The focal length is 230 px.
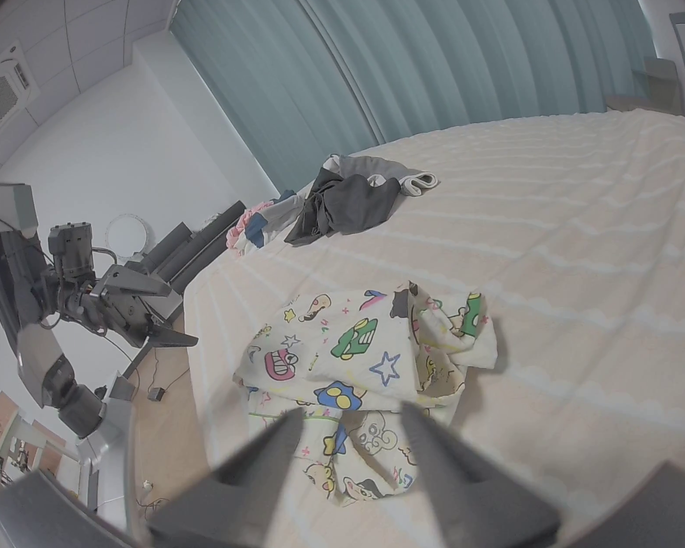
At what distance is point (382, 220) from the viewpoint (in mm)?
496

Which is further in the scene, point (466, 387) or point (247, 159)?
point (247, 159)

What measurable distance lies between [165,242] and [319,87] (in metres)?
2.023

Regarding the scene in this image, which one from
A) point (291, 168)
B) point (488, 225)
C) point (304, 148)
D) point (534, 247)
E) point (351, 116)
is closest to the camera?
point (534, 247)

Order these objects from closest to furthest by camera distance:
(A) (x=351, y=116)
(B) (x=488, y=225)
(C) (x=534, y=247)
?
(C) (x=534, y=247) < (B) (x=488, y=225) < (A) (x=351, y=116)

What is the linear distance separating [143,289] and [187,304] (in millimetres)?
817

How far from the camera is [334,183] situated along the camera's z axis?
1.999 ft

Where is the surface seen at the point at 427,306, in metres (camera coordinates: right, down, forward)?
(0.075, 0.028, 0.191)

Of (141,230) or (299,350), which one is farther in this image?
(141,230)

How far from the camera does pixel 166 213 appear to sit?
2.056 metres

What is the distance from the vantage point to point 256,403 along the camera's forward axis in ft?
0.832

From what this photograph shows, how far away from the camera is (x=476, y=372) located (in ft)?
0.567

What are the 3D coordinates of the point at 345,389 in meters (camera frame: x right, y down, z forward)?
(0.002, 0.106, 0.192)

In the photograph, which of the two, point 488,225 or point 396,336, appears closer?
point 396,336

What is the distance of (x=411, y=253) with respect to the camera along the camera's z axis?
1.185 feet

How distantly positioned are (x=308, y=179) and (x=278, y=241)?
1.676 m

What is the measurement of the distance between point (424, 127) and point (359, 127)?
0.478 m

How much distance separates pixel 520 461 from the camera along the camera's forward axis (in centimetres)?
10.2

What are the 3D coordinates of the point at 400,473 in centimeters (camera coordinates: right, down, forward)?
(4.4, 14.9, 13.0)

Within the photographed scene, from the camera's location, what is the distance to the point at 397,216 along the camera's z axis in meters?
0.490

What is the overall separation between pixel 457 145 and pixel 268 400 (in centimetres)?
91.6

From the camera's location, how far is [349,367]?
171 mm

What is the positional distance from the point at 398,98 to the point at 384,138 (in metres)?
0.299
